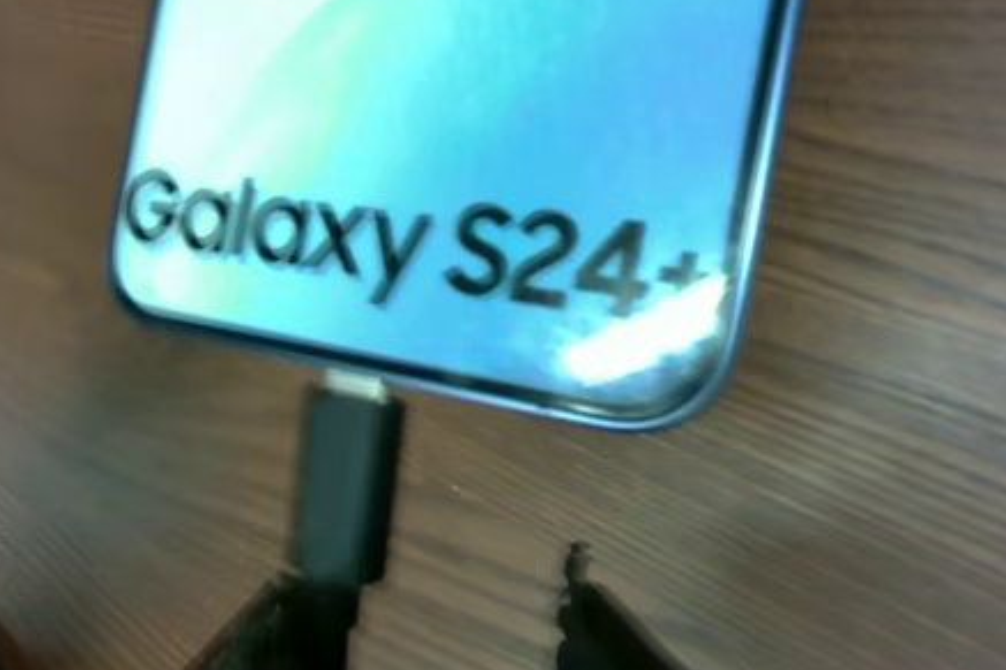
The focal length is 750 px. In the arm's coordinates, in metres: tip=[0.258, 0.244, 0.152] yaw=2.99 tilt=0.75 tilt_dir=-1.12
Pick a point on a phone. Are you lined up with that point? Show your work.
Phone: pixel (443, 199)
Spot straight below the gripper: (696, 530)
Error right in the image ≈ 0.012 m (measured in the arm's xy plane; from this camera angle, the point appears left of the landing spot)
Error up in the image ≈ 0.046 m
Image right, in the arm's axes = (cos(yaw), sin(yaw)) = (cos(2.99), sin(2.99)) = (-0.989, 0.151)
Image up, in the arm's axes = (-sin(yaw), cos(yaw)) = (-0.151, -0.989)
Move = error right * image right + error up * image up = 0.012 * (-0.989, 0.151) + 0.046 * (-0.151, -0.989) = (-0.019, -0.044) m
New position = tip + move = (0.258, 0.244) + (-0.019, -0.044) = (0.239, 0.200) m
Length of the move = sqrt((-0.019)^2 + (-0.044)^2) = 0.048 m
Lined up (within 0.02 m)? 0.048 >= 0.02, so no
